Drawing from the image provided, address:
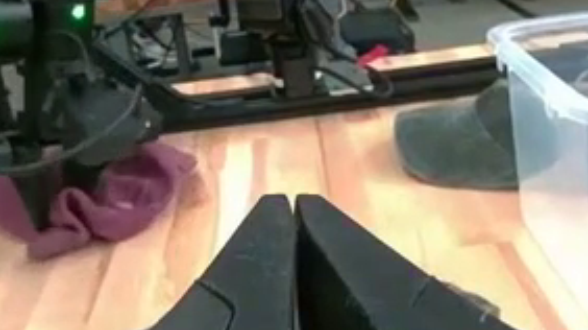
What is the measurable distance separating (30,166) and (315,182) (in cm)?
25.0

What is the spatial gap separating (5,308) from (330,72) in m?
0.442

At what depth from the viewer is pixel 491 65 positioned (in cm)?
81.7

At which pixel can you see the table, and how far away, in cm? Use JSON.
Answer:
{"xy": [222, 182], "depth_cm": 64.9}

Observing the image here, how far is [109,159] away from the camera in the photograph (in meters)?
0.558

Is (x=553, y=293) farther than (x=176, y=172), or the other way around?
(x=176, y=172)

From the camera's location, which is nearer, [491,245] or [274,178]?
[491,245]

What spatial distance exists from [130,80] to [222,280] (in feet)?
2.249

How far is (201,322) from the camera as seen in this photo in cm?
6.7

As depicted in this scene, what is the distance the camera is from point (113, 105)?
1.847 feet

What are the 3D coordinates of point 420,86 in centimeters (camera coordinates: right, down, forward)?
(14.4, -9.2, 79.8)

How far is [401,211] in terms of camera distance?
1.856 ft

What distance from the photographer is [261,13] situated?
0.745 m

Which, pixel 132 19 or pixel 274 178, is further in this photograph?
pixel 132 19

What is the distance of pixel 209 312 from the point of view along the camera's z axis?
0.069 meters

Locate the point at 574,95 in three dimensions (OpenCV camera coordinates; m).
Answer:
(0.143, -0.037, 0.361)

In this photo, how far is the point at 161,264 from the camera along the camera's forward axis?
53.5 cm
